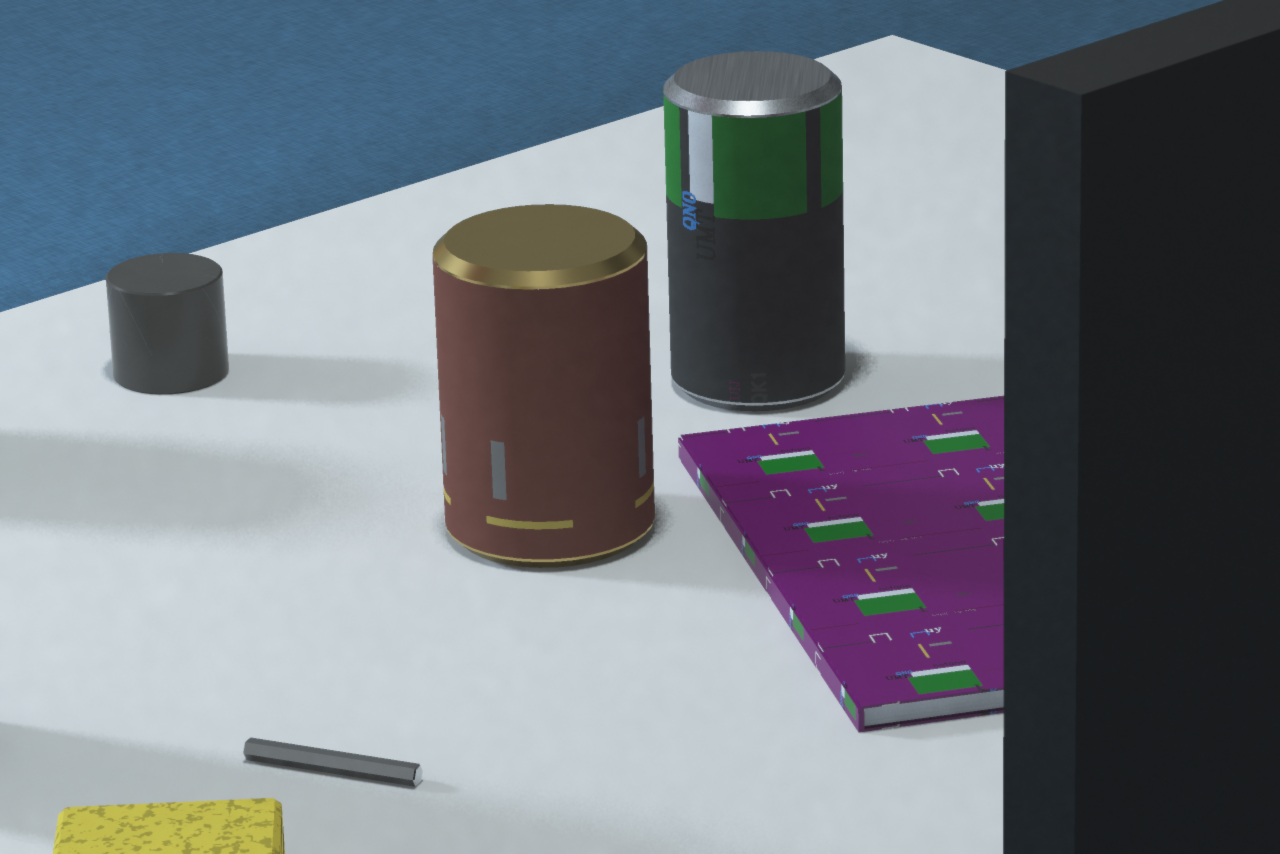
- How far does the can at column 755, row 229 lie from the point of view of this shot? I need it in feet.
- approximately 5.6 feet
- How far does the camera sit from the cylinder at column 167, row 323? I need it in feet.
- approximately 5.8 feet
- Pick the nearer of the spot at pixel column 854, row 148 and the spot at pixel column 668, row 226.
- the spot at pixel column 668, row 226
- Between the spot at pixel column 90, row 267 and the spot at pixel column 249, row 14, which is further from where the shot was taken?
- the spot at pixel column 249, row 14
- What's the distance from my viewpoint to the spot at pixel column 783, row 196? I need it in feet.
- approximately 5.6 feet
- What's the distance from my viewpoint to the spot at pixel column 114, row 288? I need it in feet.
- approximately 5.8 feet
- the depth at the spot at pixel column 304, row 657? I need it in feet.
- approximately 5.1 feet
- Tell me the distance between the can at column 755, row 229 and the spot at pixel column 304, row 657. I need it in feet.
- approximately 0.9 feet
